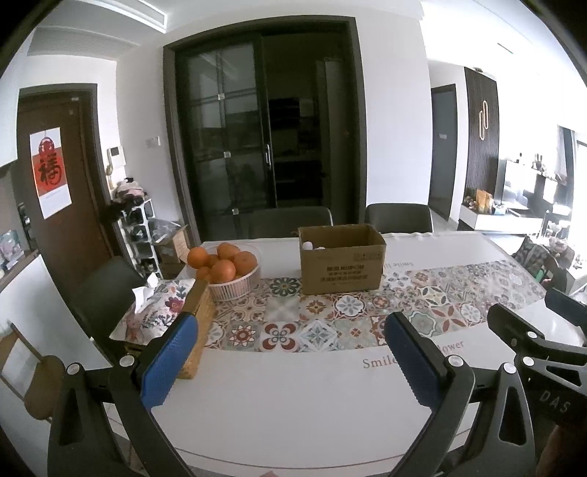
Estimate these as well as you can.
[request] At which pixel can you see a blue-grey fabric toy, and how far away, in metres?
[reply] I can't spot any blue-grey fabric toy.
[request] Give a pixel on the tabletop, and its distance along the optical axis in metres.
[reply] (294,396), 0.38 m
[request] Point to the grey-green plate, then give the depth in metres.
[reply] I can't see the grey-green plate here.
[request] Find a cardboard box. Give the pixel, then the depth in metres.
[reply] (341,259), 0.58 m
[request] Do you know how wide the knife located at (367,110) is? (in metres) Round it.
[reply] There isn't a knife in this view.
